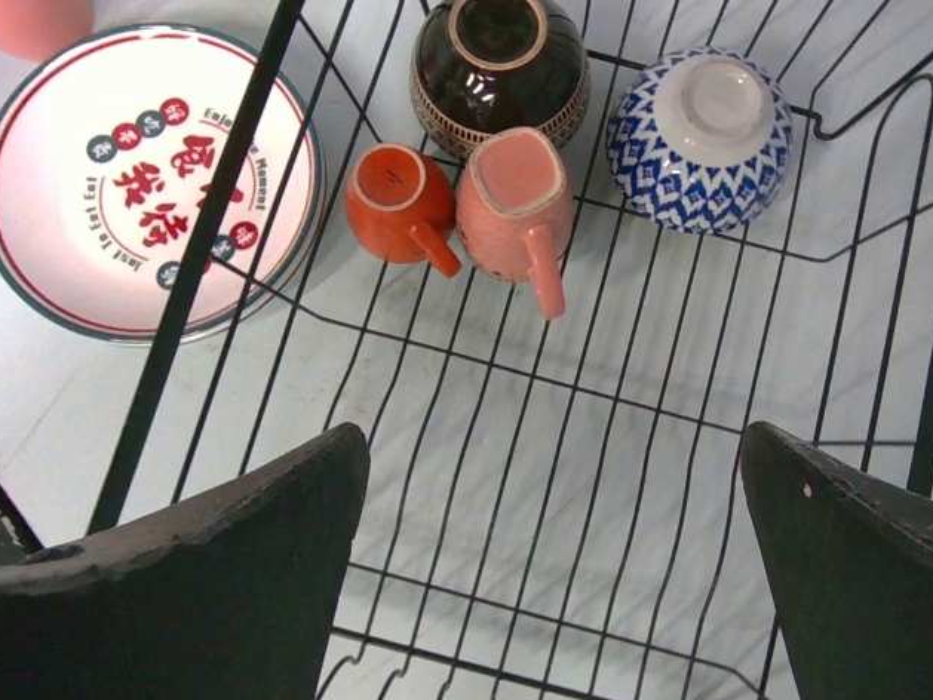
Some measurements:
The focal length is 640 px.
How big is the sideways gap from the hand to the white plate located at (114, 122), and which way? Report lengths in cm. Answer in JSON. Use signs: + is left.

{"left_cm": 27.6}

Along the gripper's forward direction, how far do the fingertips have left to the white plate? Report lengths in cm. Answer in JSON.

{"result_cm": 28.7}

how far sideways is the cup located at (398, 199) from the tool tip
Report lengths in cm. Answer in JSON. Use signs: + is left.

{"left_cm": 8.1}

tcp to the rack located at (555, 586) along the approach axis, how far
Report lengths in cm. Answer in JSON.

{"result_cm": 5.4}

What forward distance along the tool axis separates the fingertips from the cup located at (398, 199)? Report lengths in cm. Answer in JSON.

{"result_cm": 19.6}

